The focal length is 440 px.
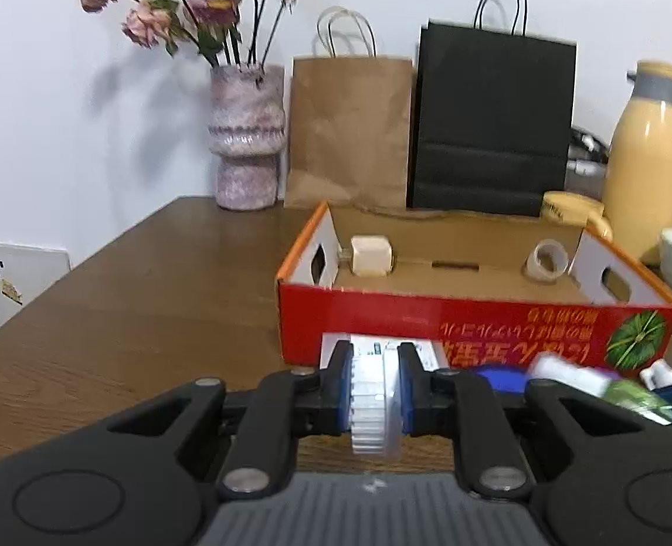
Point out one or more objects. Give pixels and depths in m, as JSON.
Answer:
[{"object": "white ribbed lid", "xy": [373, 411], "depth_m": 0.128}, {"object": "table", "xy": [145, 311], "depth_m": 0.399}, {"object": "red box", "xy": [473, 323], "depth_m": 0.297}]

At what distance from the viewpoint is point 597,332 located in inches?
11.44

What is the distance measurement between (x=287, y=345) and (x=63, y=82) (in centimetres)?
84.8

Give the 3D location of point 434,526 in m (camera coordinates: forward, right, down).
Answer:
(0.050, 0.012, 0.034)

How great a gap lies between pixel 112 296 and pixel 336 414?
399mm

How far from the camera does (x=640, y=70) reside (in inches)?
19.31

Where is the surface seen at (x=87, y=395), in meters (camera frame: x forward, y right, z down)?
(0.281, -0.188, 0.094)

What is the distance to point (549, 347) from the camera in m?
0.30

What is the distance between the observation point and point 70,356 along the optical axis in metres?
0.32

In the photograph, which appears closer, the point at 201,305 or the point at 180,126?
the point at 201,305

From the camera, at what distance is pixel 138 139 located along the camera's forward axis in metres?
0.79

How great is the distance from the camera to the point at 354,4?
2.161 ft

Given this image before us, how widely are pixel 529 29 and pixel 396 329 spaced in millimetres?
656

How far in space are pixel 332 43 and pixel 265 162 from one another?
0.794 feet

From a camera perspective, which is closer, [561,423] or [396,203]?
[561,423]

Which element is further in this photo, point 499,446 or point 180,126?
point 180,126

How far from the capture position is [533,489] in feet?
0.18

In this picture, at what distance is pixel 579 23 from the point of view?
62.0cm
